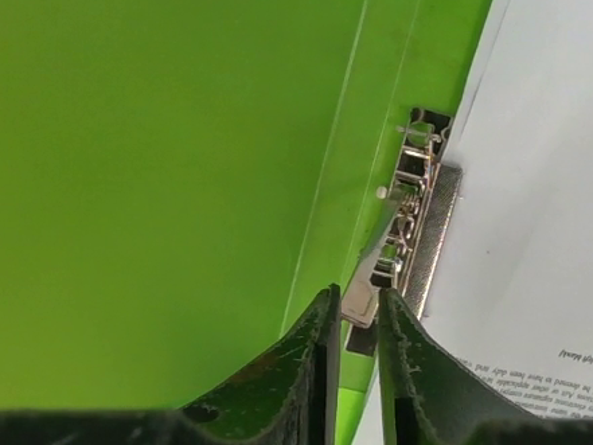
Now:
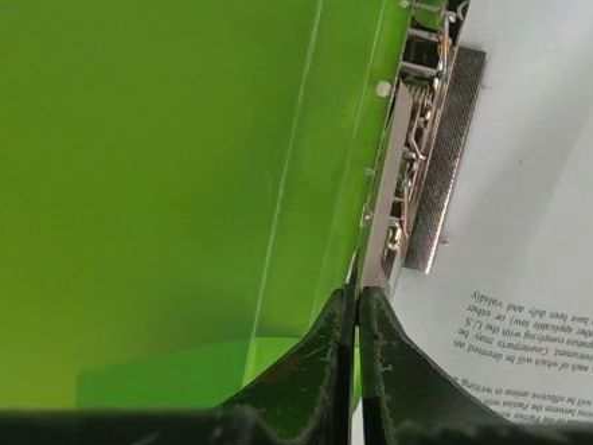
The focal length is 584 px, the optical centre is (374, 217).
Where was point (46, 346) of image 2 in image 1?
[104, 381]
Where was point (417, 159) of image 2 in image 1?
[405, 246]
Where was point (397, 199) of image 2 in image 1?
[388, 273]
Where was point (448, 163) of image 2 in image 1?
[430, 255]
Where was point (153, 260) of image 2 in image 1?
[194, 317]
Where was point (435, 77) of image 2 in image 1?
[421, 183]
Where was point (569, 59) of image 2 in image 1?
[529, 174]
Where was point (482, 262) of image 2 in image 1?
[455, 329]
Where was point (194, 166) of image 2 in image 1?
[230, 246]
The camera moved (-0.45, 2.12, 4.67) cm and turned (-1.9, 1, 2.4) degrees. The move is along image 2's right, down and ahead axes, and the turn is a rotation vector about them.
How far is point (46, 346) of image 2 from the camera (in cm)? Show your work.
Same point in image 1: (104, 381)
Lens distortion: small
With the camera's turn undone = (104, 381) rotated by (1.9, -1, -2.4) degrees = (101, 373)
Parallax in x = 101 - 46 = 55 px
Pixels from centre = 101 - 374 = -273 px
Depth = (focal length * move right - pixels from centre * move ahead) / parallax = (584 * (-0.45) - (-273) * 4.67) / 55 = (-262.8 - (-1274.91)) / 55 = 1012.11 / 55 = 18.4 cm
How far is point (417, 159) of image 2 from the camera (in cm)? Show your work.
Same point in image 1: (405, 246)
Lens distortion: small
With the camera's turn undone = (405, 246) rotated by (1.9, -1, -2.4) degrees = (396, 225)
Parallax in y = 225 - 159 = 66 px
Pixels from centre = 225 - 217 = 8 px
Depth = (focal length * move down - pixels from centre * move ahead) / parallax = (584 * 2.12 - 8 * 4.67) / 66 = (1238.08 - 37.36) / 66 = 1200.72 / 66 = 18.2 cm
